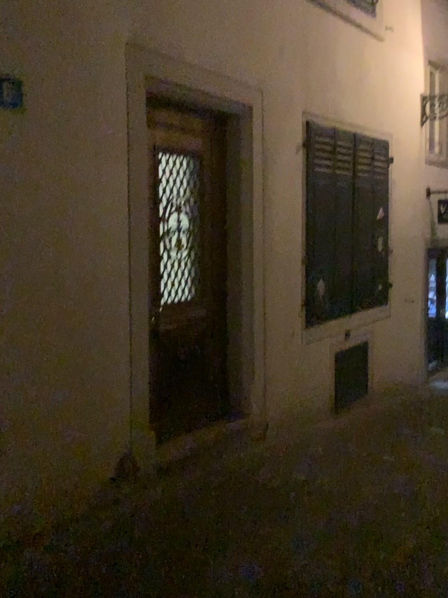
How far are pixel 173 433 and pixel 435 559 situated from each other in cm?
208

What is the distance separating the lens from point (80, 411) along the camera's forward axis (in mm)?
3894

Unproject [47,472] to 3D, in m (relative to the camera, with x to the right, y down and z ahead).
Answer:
(-0.99, 0.97, 3.69)

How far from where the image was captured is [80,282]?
12.5 feet

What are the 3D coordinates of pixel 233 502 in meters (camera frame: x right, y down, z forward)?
(0.07, 1.31, 4.22)

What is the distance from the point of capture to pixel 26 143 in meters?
3.37

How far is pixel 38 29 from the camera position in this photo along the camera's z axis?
3.37 metres

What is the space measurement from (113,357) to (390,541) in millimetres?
2019

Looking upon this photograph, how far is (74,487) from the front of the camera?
3894 mm

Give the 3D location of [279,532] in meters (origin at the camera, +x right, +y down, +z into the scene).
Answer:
(0.31, 1.31, 3.68)

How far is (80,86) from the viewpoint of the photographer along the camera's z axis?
12.1 ft

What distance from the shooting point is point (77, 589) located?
319 centimetres

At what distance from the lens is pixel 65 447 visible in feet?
12.5

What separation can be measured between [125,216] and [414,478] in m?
2.68

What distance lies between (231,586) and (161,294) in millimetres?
2267

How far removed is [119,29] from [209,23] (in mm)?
939

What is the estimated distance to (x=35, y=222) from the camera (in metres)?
3.45

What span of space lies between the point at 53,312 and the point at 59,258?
0.30m
